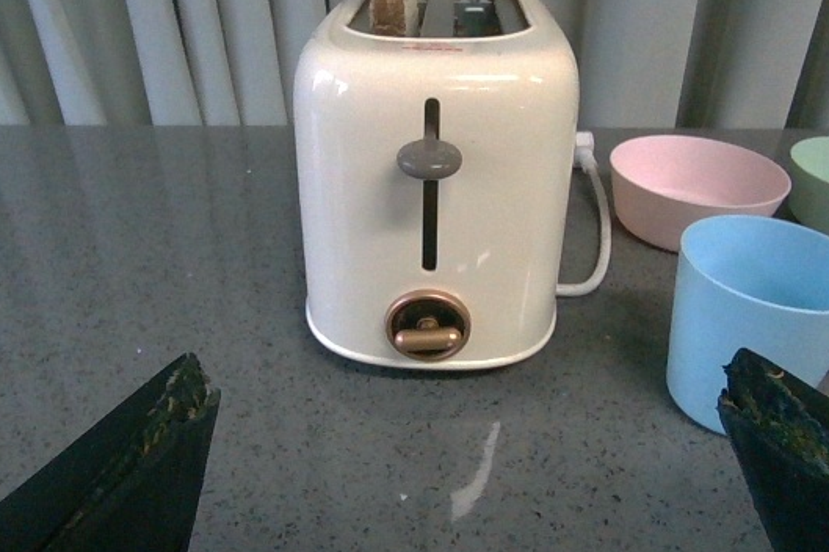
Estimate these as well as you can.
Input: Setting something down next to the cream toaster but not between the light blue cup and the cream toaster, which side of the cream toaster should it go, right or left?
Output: left
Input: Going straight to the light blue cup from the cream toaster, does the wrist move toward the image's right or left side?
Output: right
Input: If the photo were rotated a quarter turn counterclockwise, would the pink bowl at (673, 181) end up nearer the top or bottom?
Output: top
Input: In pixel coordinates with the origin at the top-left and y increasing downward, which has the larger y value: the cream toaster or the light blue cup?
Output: the light blue cup
